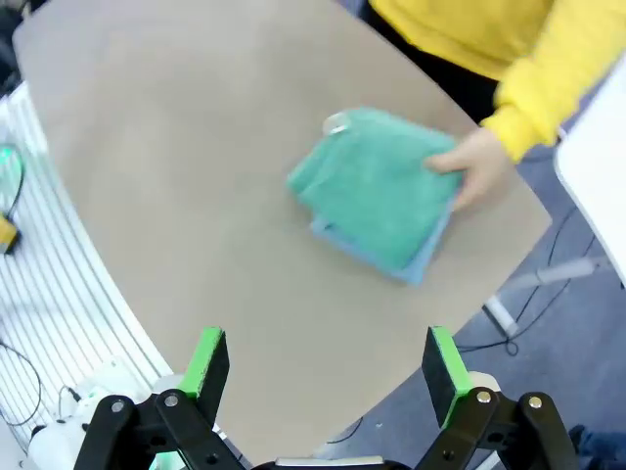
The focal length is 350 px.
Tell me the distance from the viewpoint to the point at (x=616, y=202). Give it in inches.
around 20.3 in
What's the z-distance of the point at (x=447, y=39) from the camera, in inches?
around 21.1 in
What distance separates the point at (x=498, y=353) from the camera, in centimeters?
around 130.8 cm
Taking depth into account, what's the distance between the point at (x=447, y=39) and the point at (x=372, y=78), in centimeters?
around 17.3 cm
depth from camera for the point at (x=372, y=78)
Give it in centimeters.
around 53.8 cm
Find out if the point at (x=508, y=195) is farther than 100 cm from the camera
no
